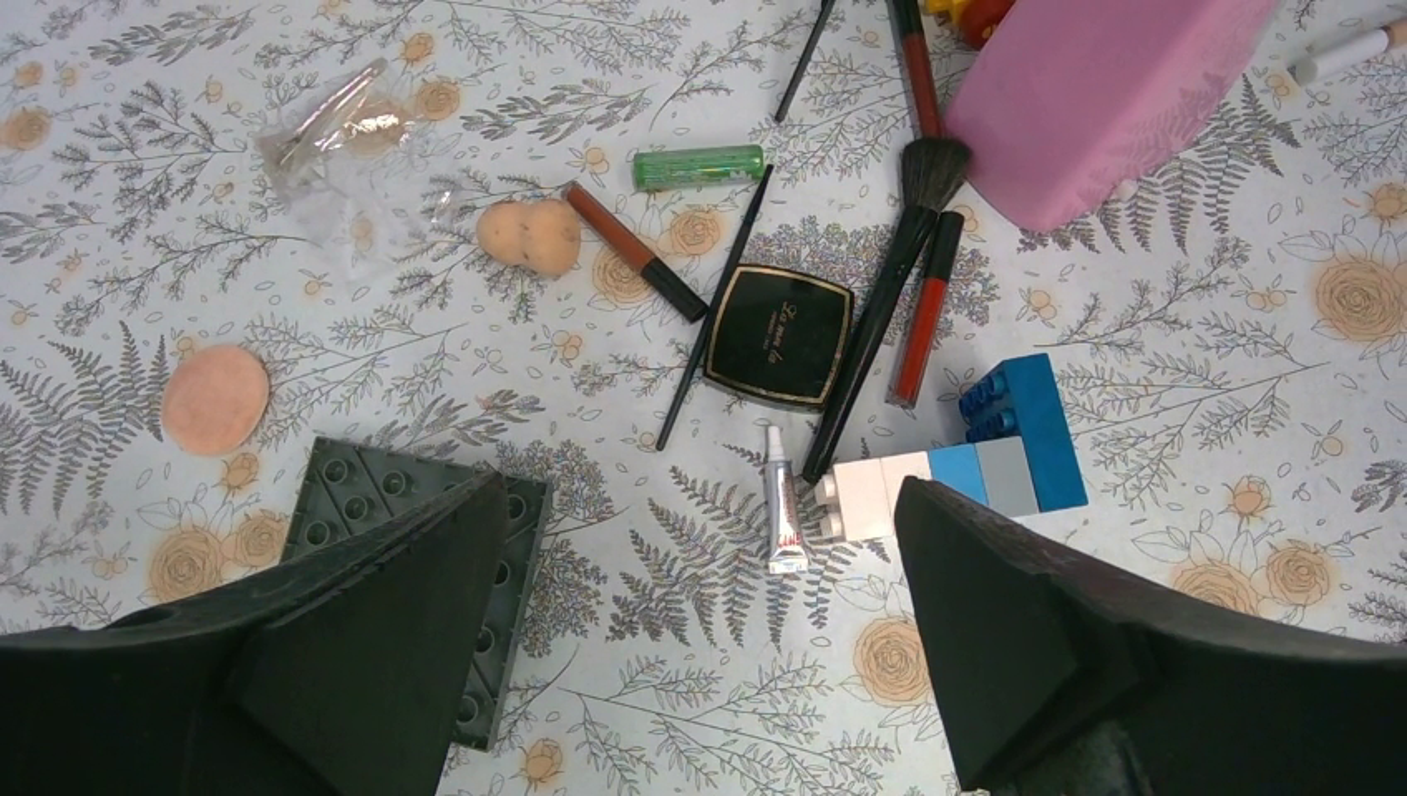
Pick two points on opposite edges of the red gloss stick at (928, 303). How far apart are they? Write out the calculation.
Real size ≈ 10.4 cm
Edges: (901, 407), (952, 213)
Apparent size = √((952 - 901)² + (407 - 213)²) = 201 px
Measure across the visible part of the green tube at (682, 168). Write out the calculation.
Real size ≈ 6.9 cm
Edges: (632, 172), (763, 163)
Apparent size = √((763 - 632)² + (172 - 163)²) = 131 px
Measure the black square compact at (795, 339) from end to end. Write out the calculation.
Real size ≈ 6.5 cm
Edges: (714, 318), (842, 352)
Apparent size = √((842 - 714)² + (352 - 318)²) = 132 px
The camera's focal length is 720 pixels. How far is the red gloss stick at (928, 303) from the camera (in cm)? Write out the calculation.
Depth = focal length × real size / apparent size = 720 × 10.4 / 201 = 37.3 cm
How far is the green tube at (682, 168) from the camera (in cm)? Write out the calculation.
Depth = focal length × real size / apparent size = 720 × 6.9 / 131 = 37.9 cm
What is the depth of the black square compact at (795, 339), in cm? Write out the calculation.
Depth = focal length × real size / apparent size = 720 × 6.5 / 132 = 35.5 cm
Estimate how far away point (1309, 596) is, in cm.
32.3
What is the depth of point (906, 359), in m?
0.351
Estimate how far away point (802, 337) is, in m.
0.347
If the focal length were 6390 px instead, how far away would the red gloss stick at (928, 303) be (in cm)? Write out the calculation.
Depth = focal length × real size / apparent size = 6390 × 10.4 / 201 = 330.6 cm
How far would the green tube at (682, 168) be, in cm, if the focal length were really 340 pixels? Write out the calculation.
Depth = focal length × real size / apparent size = 340 × 6.9 / 131 = 17.9 cm
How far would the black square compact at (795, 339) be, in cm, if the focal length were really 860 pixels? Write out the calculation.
Depth = focal length × real size / apparent size = 860 × 6.5 / 132 = 42.3 cm
